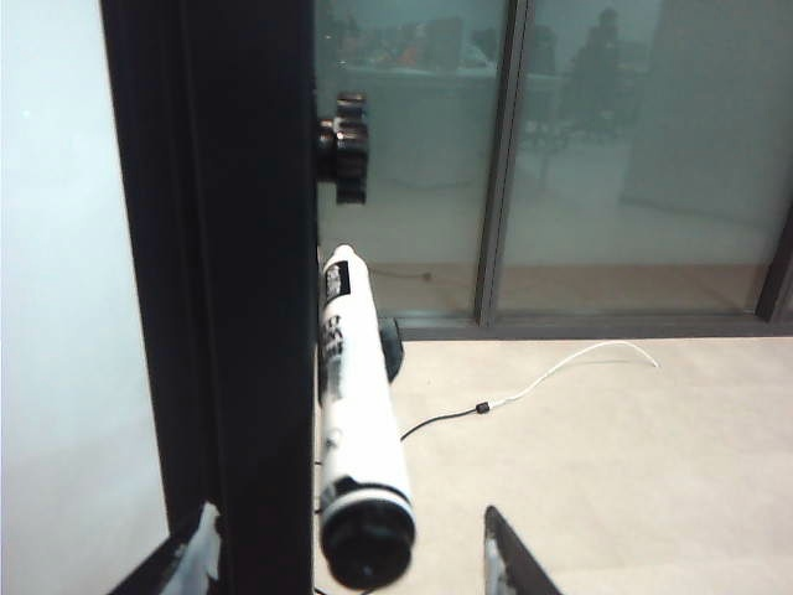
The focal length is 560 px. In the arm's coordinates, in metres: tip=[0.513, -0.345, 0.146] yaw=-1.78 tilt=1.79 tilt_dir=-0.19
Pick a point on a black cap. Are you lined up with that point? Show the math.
Black cap: at (368, 546)
Spot straight below the gripper: (350, 515)
Offset right in the image ≈ 0.004 m
Offset up in the image ≈ -0.009 m
Image right, in the arm's axes = (cos(yaw), sin(yaw)) = (cos(-1.78), sin(-1.78)) = (-0.208, -0.978)
Image up, in the arm's axes = (-sin(yaw), cos(yaw)) = (0.978, -0.208)
Move = offset right × image right + offset up × image up = 0.004 × (-0.208, -0.978) + (-0.009) × (0.978, -0.208) = (-0.010, -0.002) m
Goal = tip + move = (0.513, -0.345) + (-0.010, -0.002) = (0.503, -0.347) m
Distance to move = √((-0.010)² + (-0.002)²) = 0.010 m
Lined up (within 0.02 m)? 0.010 < 0.02, so yes
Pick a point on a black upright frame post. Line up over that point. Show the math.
Black upright frame post: at (234, 284)
Spot straight below the gripper: (350, 515)
Offset right in the image ≈ -0.026 m
Offset up in the image ≈ 0.028 m
Image right, in the arm's axes = (cos(yaw), sin(yaw)) = (cos(-1.78), sin(-1.78)) = (-0.208, -0.978)
Image up, in the arm's axes = (-sin(yaw), cos(yaw)) = (0.978, -0.208)
Move = offset right × image right + offset up × image up = -0.026 × (-0.208, -0.978) + 0.028 × (0.978, -0.208) = (0.033, 0.020) m
Goal = tip + move = (0.513, -0.345) + (0.033, 0.020) = (0.546, -0.325) m
Distance to move = √(0.033² + 0.020²) = 0.039 m
Already lined up (within 0.02 m)? 0.039 ≥ 0.02, so no
